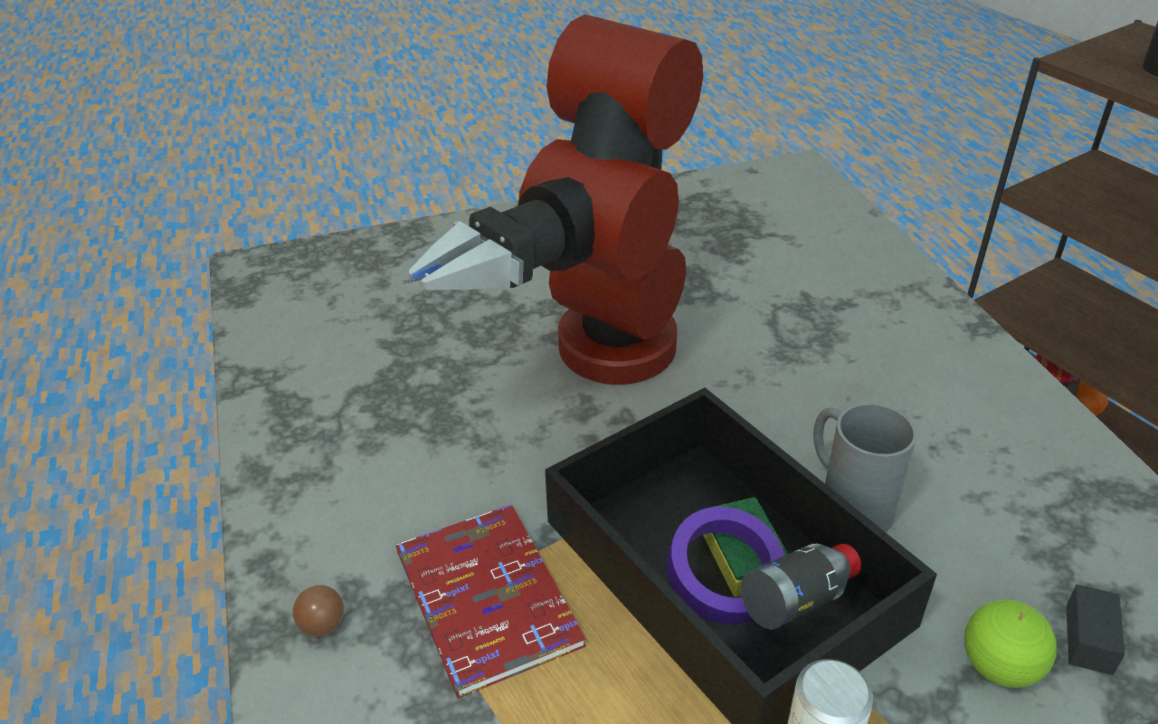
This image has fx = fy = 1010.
1. Next, the distance between the bottle near <798, 583> and point <714, 244>. [inches]
26.1 inches
2. i need the depth for the book near <488, 600>
[inches]
36.1 inches
3. Give me the range from the camera to the ball near <317, 610>. [inches]
34.6 inches
4. What depth would a depth sensor at the camera report for the bottle near <798, 583>? [inches]
32.3 inches
5. Give me the depth of the mug near <864, 469>. [inches]
36.5 inches
6. What is the distance between the book near <488, 600> and the ball near <317, 610>, measured point to point? [inches]
5.9 inches
7. When you look at this photo, can you tell me which of the two, point <714, 244> or point <507, 89>, is positioned farther away from the camera that took it?
point <507, 89>
